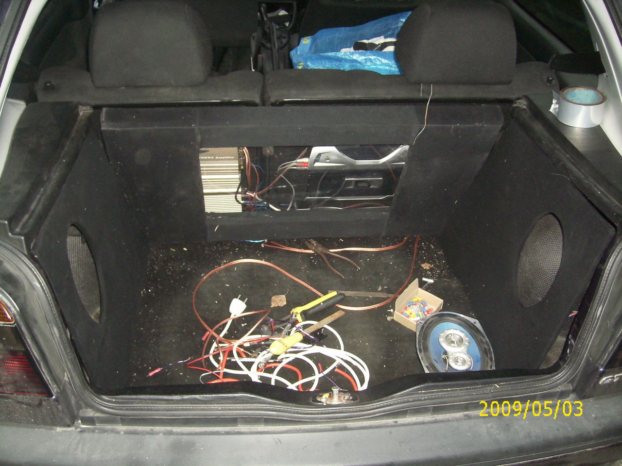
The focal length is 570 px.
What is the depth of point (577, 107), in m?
1.19
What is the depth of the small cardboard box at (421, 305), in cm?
144.9
